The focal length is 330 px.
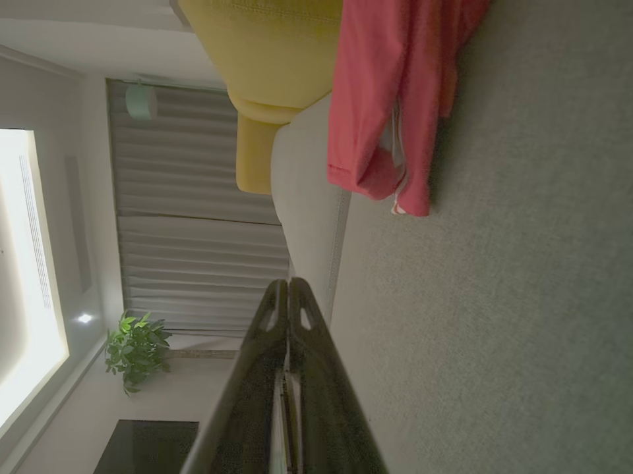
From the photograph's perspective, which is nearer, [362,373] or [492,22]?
[492,22]

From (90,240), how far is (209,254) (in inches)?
53.66

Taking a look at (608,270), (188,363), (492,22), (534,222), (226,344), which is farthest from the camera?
(226,344)

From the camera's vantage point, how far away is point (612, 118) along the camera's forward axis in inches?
4.97

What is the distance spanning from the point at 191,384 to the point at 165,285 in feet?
4.408

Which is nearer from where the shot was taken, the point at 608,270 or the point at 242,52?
the point at 608,270

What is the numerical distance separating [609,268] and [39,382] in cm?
378.8

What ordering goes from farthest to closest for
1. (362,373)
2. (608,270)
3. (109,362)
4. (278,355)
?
(109,362), (362,373), (608,270), (278,355)

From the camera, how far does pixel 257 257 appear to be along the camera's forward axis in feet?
13.413

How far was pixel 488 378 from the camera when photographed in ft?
0.543

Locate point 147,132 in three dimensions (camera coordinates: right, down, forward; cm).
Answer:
(-186.8, -115.9, 350.1)

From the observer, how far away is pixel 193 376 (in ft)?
11.067

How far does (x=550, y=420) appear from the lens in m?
0.134

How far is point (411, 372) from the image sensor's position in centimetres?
22.7

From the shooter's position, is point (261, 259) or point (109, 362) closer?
point (109, 362)

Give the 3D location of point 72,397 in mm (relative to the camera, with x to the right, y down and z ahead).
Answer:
(-2381, 1566, 2805)

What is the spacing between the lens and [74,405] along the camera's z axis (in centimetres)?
271.9

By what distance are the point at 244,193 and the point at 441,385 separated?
381.8cm

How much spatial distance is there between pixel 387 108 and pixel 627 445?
0.619ft

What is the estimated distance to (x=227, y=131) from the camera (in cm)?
364.4

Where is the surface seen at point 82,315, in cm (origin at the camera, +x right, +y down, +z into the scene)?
(-267.0, 88.5, 338.7)

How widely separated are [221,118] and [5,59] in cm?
186.9

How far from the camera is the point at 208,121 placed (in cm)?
358.7
